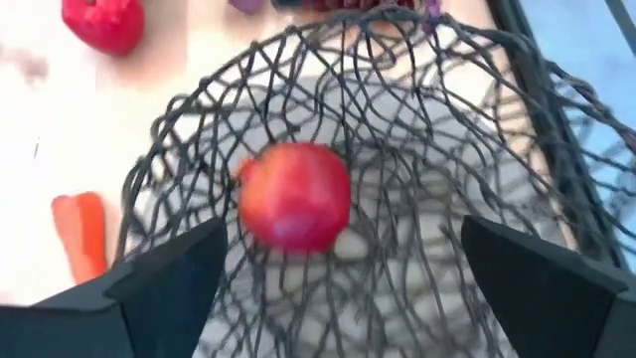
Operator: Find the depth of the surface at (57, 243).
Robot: 283 mm
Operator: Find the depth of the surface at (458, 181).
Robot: 294 mm
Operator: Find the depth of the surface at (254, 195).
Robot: 217 mm
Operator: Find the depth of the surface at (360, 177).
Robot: 294 mm
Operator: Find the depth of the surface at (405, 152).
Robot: 302 mm
